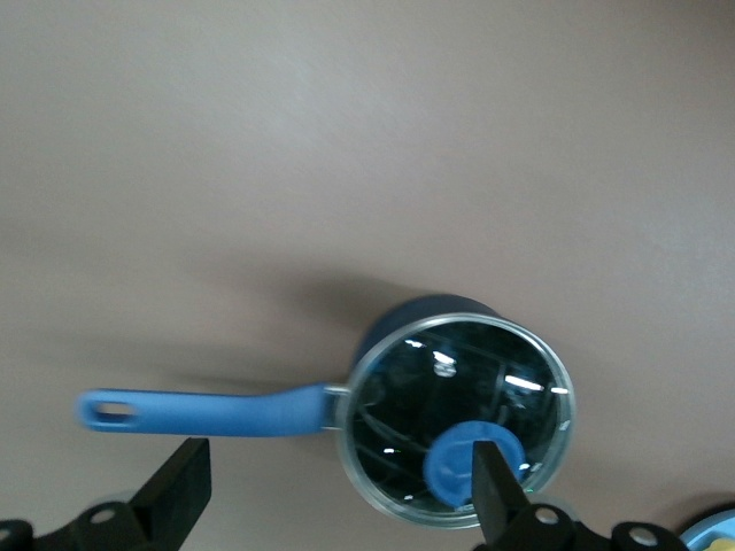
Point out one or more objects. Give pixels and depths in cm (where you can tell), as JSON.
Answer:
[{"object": "knob", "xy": [465, 465]}, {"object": "pot", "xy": [461, 344], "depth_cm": 29.5}, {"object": "handle", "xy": [206, 410], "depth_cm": 28.5}]

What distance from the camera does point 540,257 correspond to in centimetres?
37.9

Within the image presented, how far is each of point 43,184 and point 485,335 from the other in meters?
0.35

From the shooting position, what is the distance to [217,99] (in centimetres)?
33.8

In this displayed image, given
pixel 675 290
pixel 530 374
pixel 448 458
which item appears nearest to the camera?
pixel 448 458

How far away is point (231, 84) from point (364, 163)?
0.384ft

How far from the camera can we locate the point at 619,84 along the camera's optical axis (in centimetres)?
35.1

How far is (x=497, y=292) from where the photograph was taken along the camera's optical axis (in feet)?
1.25

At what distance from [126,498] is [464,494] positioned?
302mm

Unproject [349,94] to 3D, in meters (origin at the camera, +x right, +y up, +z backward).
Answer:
(-0.017, 0.144, -0.343)

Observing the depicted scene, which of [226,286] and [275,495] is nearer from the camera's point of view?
[226,286]

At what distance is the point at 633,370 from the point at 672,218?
0.14 m

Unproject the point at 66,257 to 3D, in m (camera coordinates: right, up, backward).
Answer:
(-0.245, 0.018, -0.355)

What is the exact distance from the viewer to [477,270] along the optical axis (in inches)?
14.87

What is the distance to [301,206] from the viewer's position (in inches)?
14.11

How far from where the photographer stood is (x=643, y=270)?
38.6 cm

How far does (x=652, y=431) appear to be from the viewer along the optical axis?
41.9cm
